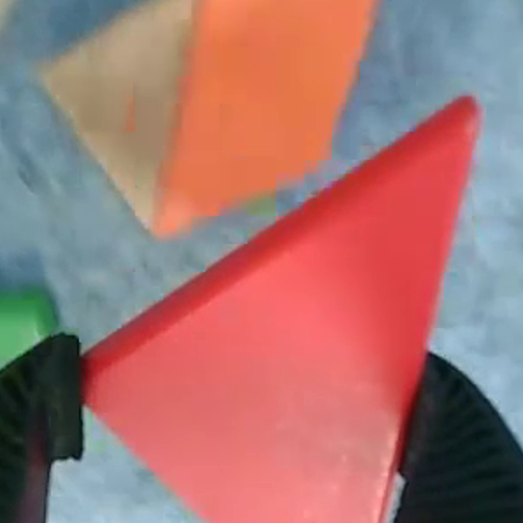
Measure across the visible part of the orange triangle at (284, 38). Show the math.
True span ≈ 2.6 cm
Edges: (197, 9), (357, 63)
Apparent span = √((357 − 197)² + (63 − 9)²) = 169 px
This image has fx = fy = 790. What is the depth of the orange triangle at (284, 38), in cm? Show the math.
Depth = focal length × true span ÷ apparent span = 790 × 2.6 ÷ 169 = 12.2 cm
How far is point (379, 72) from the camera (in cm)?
13.0
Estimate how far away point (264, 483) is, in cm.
12.2
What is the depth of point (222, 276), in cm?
10.4
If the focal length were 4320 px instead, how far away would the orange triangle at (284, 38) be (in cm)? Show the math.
Depth = focal length × true span ÷ apparent span = 4320 × 2.6 ÷ 169 = 66.5 cm
